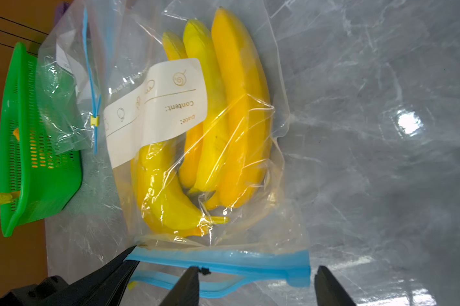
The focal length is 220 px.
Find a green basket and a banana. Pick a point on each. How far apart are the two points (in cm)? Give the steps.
Green basket: pixel (42, 174), depth ≈ 42.4 cm
Banana: pixel (198, 40), depth ≈ 19.4 cm
Offset across the image ≈ 38.9 cm
Depth offset = 42.4 - 19.4 = 23.0 cm
Distance = √(offset across the image² + depth offset²) = √(38.9² + 23.0²) = 45.2 cm
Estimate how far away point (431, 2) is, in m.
0.14
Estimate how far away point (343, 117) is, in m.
0.17
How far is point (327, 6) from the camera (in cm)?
17.6
